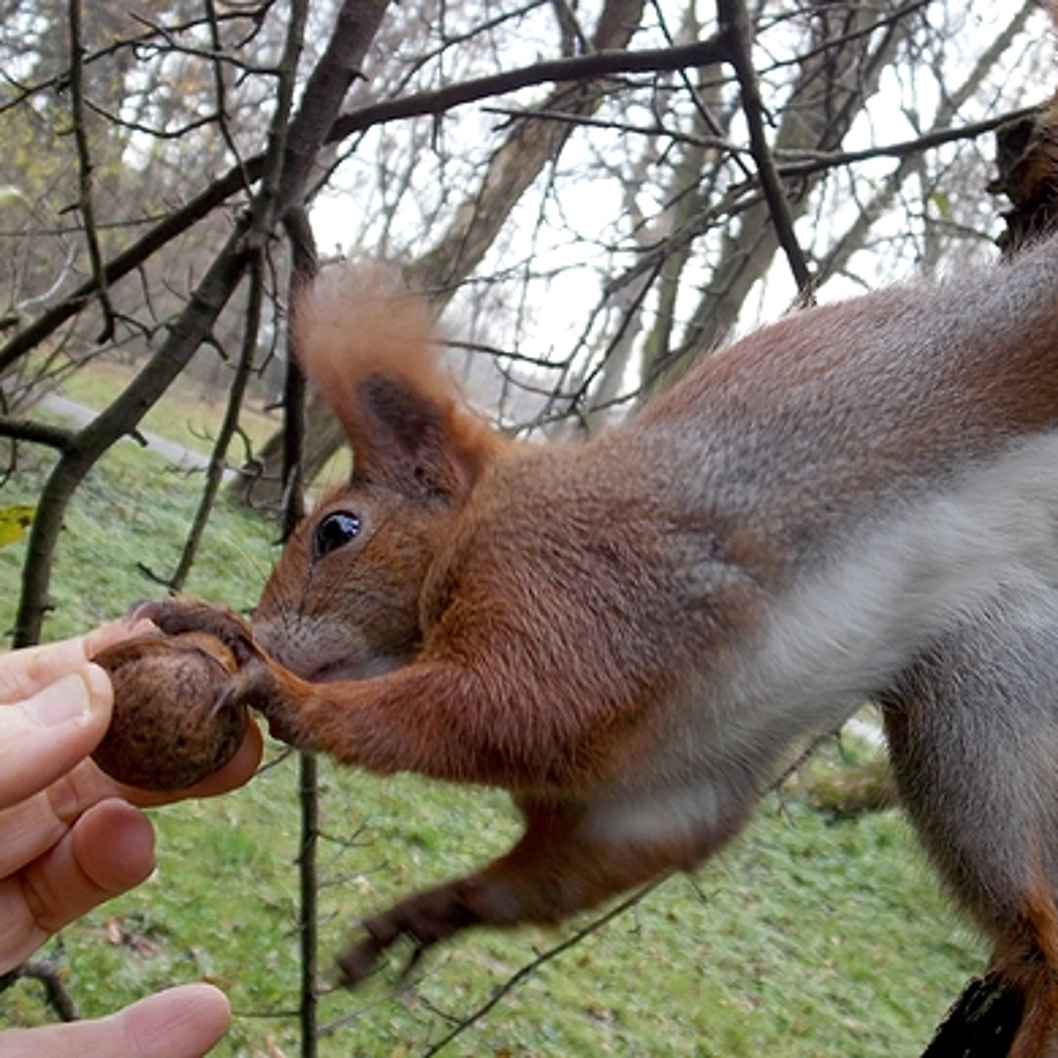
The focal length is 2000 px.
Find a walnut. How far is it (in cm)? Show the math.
Location: (169, 712)
Edge pixels: (155, 788), (185, 633)
Span in the image = √((185 - 155)² + (788 - 633)²) = 158 px
Physical span ≈ 3.3 cm
Depth = focal length × physical span / span in the image = 2000 × 3.3 / 158 = 41.8 cm
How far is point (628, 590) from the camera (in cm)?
44.8
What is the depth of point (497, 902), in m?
0.471
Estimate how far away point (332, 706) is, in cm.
43.4
